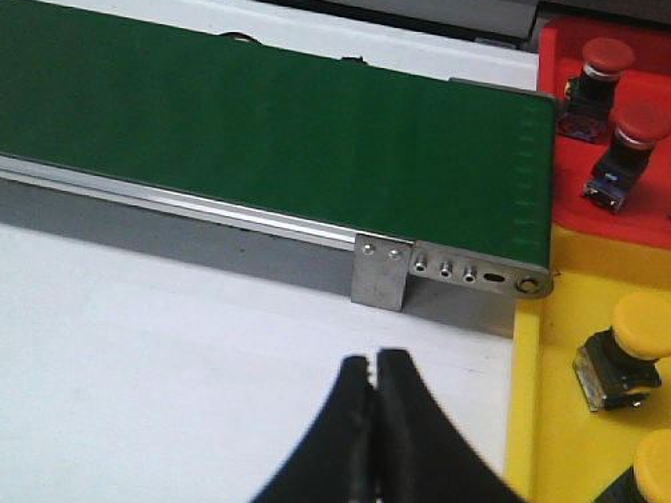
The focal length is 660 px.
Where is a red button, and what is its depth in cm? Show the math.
Pixel: (606, 54)
Endpoints: (583, 55), (634, 55)
Span in pixels = 634 - 583 = 51 px
Actual span ≈ 3.6 cm
Depth = focal length * actual span / span in pixels = 660 * 3.6 / 51 = 46.6 cm
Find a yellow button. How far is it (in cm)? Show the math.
Pixel: (650, 330)
Endpoints: (648, 292), (648, 359)
Span in pixels = 359 - 292 = 67 px
Actual span ≈ 3.5 cm
Depth = focal length * actual span / span in pixels = 660 * 3.5 / 67 = 34.5 cm
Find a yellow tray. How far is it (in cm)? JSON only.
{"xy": [567, 450], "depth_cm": 36.8}
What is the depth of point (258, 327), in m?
0.408
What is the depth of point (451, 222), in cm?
38.0
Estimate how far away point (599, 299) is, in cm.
43.5
